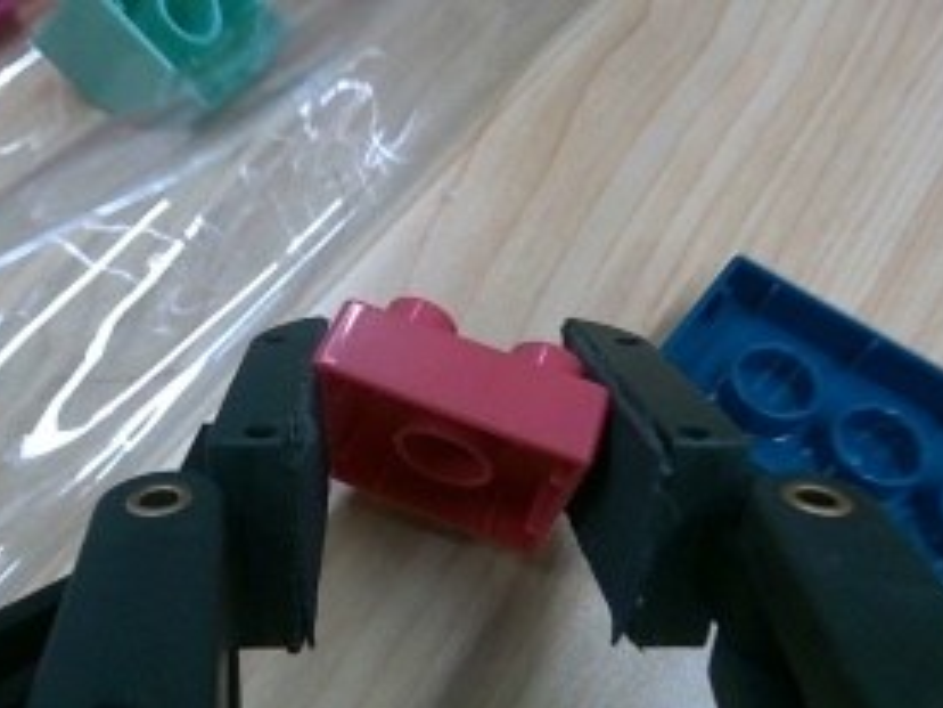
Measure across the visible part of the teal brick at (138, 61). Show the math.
Actual size ~ 4.4 cm
Edges: (52, 61), (268, 61)
Size in pixels = 268 - 52 = 216 px
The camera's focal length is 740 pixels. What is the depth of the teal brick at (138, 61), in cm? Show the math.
Depth = focal length * actual size / size in pixels = 740 * 4.4 / 216 = 15.1 cm
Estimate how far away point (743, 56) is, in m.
0.165
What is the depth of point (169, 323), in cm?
13.0
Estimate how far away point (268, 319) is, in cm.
13.1
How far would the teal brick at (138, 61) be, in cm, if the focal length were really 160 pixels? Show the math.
Depth = focal length * actual size / size in pixels = 160 * 4.4 / 216 = 3.3 cm
